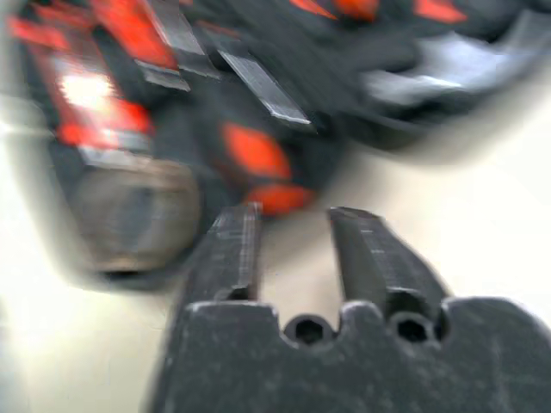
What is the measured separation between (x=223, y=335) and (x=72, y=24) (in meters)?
0.238

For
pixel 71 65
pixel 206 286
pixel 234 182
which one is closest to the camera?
pixel 206 286

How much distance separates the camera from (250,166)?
0.493ft

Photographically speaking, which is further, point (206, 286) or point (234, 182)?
point (234, 182)

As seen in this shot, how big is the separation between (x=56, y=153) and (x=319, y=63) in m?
0.146

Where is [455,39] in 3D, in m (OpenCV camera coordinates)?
(0.100, -0.090, 0.179)

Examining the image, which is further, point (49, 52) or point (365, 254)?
point (49, 52)

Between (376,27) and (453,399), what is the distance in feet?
0.640

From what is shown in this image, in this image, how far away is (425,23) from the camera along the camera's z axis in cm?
18.4

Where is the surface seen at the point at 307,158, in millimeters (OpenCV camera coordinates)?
(18, -22, 159)

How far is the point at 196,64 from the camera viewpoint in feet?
0.583

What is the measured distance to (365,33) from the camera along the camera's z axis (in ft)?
0.610

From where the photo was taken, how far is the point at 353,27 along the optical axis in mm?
188

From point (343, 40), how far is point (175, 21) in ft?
0.321

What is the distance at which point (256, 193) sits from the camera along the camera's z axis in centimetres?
14.8

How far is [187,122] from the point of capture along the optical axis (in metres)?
0.168

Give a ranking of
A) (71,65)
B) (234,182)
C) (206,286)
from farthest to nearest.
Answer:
(71,65), (234,182), (206,286)

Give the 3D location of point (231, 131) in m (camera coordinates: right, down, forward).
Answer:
(-0.018, -0.035, 0.158)

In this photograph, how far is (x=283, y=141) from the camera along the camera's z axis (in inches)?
6.16

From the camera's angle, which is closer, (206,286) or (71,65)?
(206,286)

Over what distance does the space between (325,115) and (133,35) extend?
121 mm

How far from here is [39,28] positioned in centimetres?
21.1

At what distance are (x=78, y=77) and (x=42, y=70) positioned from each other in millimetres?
30
